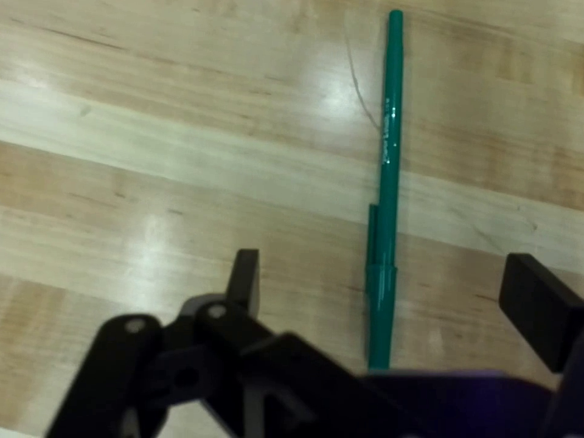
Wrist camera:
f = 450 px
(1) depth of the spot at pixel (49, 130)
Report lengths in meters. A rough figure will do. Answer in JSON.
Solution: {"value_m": 0.19}
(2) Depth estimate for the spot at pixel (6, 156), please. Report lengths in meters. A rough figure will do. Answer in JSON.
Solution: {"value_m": 0.19}
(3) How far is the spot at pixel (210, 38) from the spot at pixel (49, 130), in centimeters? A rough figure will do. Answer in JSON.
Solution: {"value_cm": 8}
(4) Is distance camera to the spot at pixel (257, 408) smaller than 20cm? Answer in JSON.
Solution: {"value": true}
